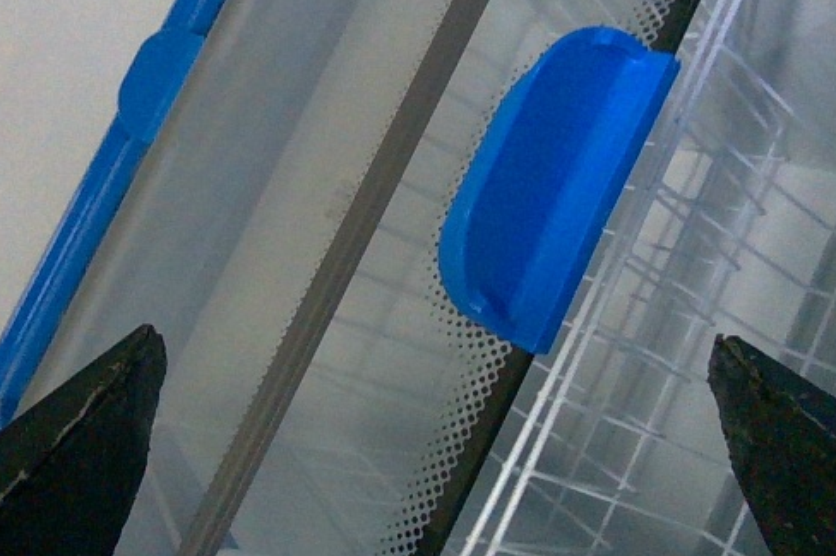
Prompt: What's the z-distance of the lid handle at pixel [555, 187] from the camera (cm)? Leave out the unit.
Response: 17.0

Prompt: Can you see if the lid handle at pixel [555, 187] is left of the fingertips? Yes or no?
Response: No.

